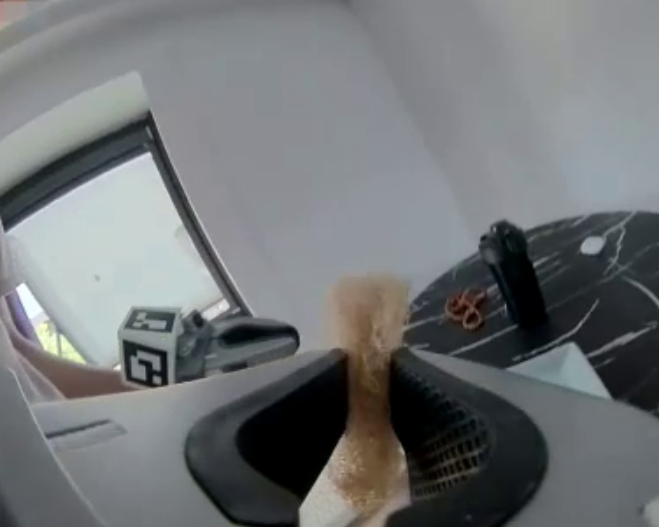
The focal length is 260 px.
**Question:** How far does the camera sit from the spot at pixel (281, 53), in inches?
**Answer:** 34.7 inches.

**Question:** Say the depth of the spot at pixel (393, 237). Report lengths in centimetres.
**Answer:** 105.7 centimetres.

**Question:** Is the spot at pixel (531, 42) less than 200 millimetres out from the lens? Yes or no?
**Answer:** No.

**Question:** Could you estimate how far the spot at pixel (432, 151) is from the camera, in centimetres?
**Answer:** 118.0 centimetres.

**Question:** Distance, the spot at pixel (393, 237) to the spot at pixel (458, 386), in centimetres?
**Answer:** 101.9 centimetres.

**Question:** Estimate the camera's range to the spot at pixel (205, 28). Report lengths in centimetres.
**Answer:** 75.7 centimetres.

